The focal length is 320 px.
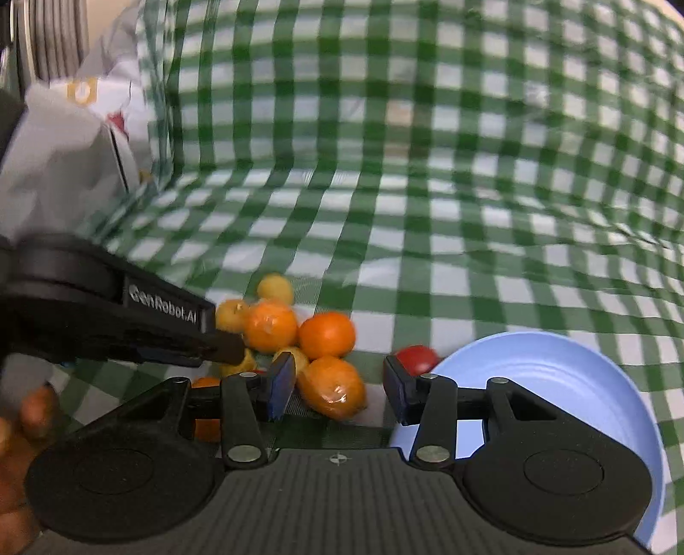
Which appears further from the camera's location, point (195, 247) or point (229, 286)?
point (195, 247)

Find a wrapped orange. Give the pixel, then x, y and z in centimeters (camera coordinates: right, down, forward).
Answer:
[334, 395], at (-0.3, 6.0, 16.8)

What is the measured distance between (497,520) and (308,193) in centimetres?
36.7

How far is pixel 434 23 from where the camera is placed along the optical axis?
278 millimetres

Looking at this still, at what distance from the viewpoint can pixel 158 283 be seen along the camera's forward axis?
93mm

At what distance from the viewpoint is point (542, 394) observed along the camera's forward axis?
0.178 meters

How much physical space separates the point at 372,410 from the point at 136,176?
1.409 feet

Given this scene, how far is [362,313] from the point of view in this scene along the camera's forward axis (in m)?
0.242

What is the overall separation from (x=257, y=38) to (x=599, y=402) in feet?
1.752

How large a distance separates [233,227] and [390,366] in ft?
0.854

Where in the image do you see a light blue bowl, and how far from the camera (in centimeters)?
(556, 376), 18.1 centimeters

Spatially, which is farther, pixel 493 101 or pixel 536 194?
pixel 536 194

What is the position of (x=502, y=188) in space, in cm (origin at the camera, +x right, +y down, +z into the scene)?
(21.8, -13.0, 37.5)

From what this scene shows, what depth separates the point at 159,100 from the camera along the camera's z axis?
13.64 inches

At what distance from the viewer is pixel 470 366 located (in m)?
0.181

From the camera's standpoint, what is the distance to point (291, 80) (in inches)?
13.91

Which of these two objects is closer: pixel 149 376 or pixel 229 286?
pixel 149 376

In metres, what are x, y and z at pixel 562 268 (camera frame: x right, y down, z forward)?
(0.227, -0.018, 0.267)

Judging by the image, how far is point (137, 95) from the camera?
0.341 metres
